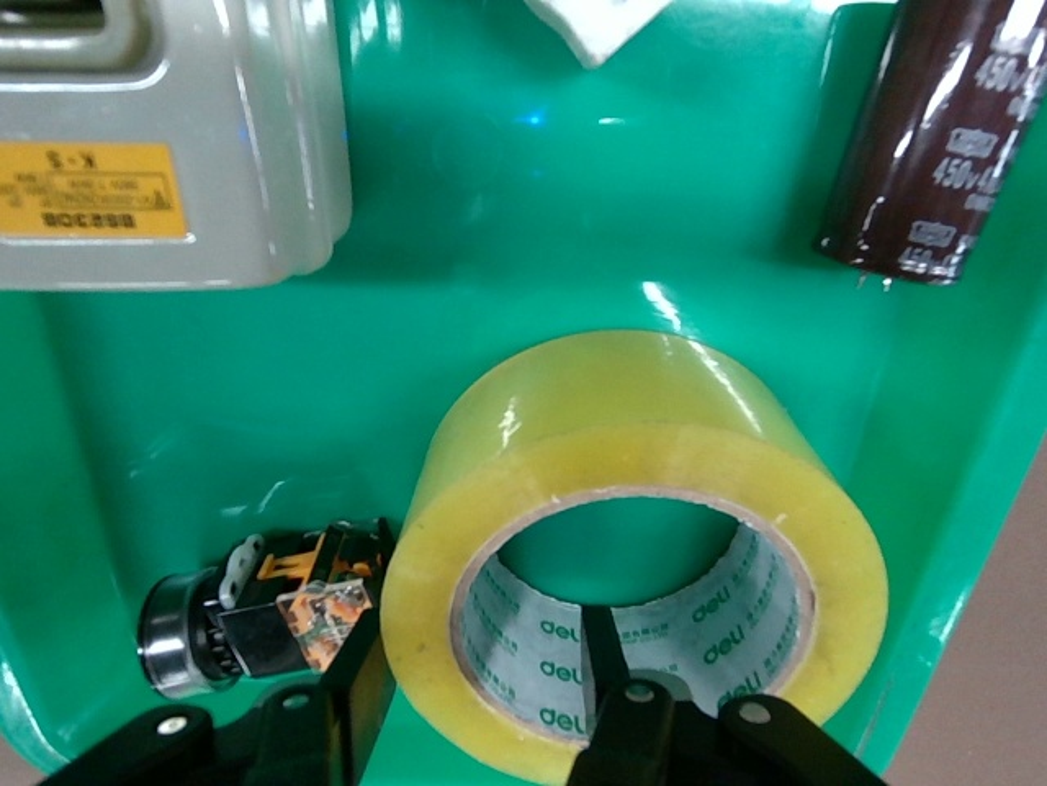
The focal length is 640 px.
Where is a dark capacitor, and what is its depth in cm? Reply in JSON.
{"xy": [941, 140], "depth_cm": 11.5}
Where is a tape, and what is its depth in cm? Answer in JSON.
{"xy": [655, 410], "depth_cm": 12.1}
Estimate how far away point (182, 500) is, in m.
0.183
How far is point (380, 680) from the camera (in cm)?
14.6
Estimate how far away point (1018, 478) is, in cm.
14.4
